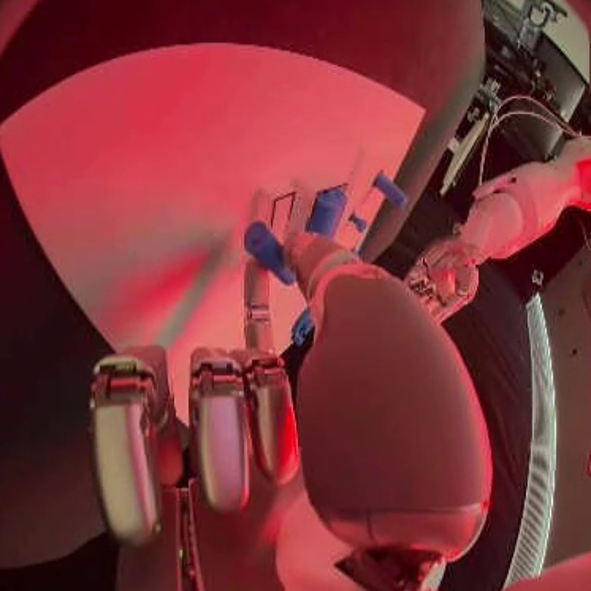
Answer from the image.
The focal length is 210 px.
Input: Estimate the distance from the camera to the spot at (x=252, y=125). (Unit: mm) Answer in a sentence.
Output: From the viewpoint of this photo, the spot at (x=252, y=125) is 101 mm away.
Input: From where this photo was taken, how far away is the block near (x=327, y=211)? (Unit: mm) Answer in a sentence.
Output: Measured from the camera, the block near (x=327, y=211) is 152 mm away.
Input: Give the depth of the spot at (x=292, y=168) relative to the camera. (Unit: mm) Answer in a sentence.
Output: The picture puts the spot at (x=292, y=168) at a depth of 141 mm.
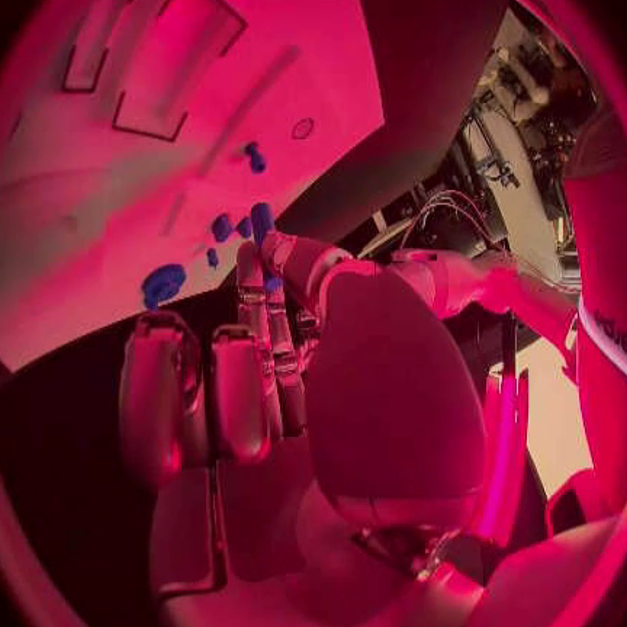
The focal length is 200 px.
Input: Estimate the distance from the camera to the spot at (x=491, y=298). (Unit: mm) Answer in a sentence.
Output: From the viewpoint of this photo, the spot at (x=491, y=298) is 349 mm away.
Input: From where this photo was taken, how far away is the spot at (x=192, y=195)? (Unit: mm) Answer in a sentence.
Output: Measured from the camera, the spot at (x=192, y=195) is 146 mm away.
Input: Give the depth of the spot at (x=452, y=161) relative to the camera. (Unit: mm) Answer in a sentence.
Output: The picture puts the spot at (x=452, y=161) at a depth of 422 mm.
